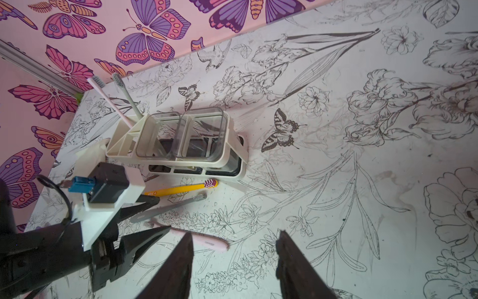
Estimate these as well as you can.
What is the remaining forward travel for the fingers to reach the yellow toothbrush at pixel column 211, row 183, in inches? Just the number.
7.6

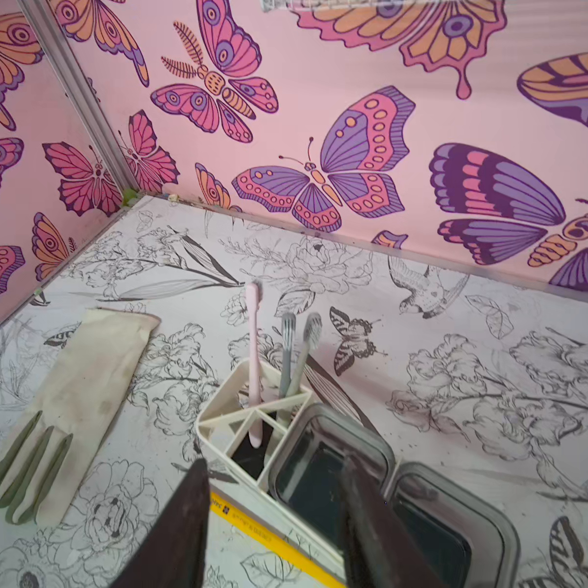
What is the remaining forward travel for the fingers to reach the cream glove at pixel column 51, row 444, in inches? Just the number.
8.0

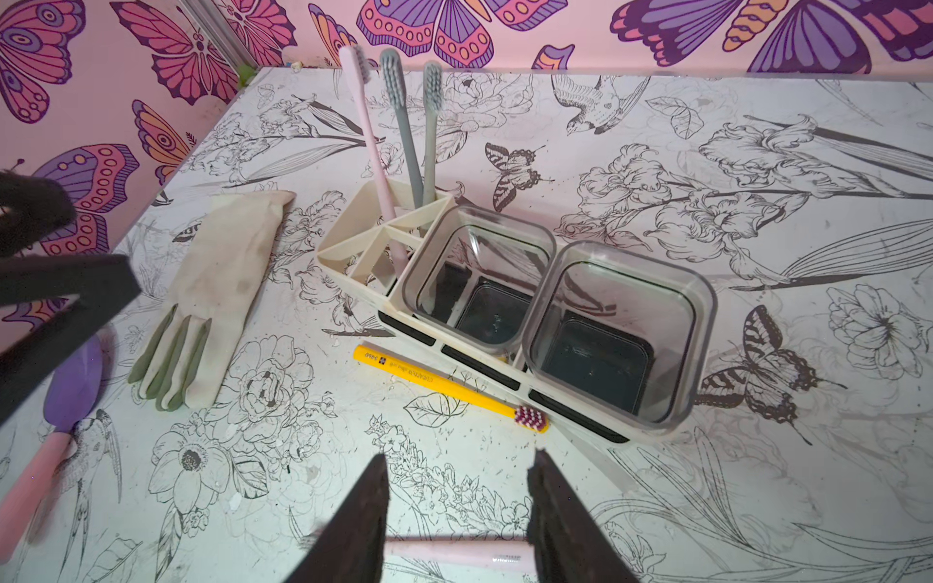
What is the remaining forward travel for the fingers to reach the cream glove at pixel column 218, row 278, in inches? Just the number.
10.6

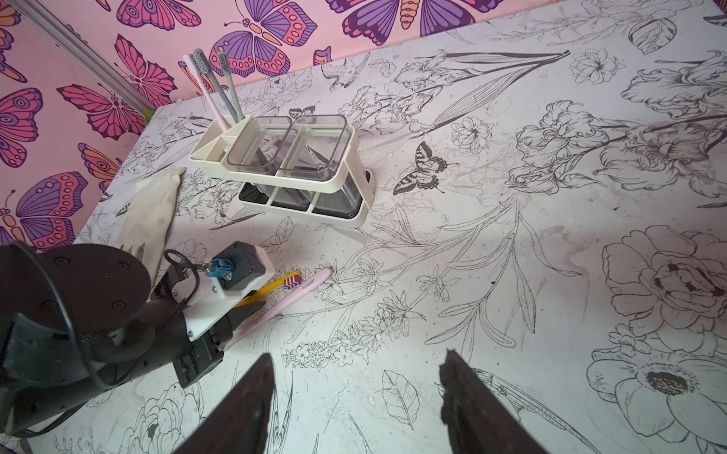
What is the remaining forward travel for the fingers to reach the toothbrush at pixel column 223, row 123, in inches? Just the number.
12.7

